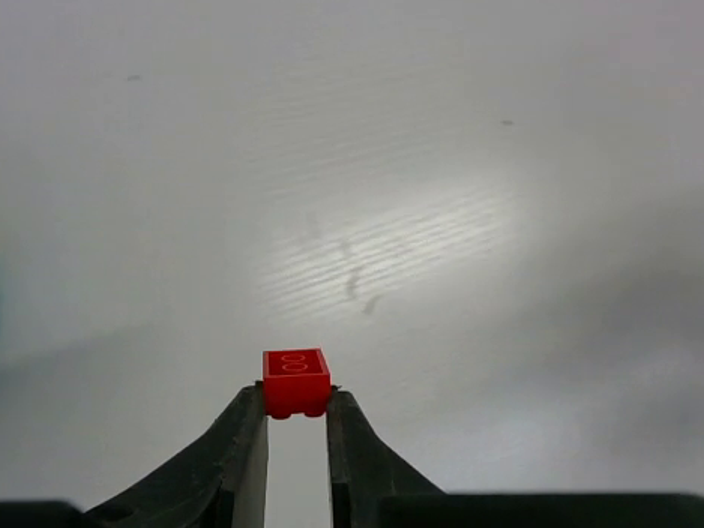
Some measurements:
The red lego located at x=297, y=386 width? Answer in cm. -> about 1.5 centimetres
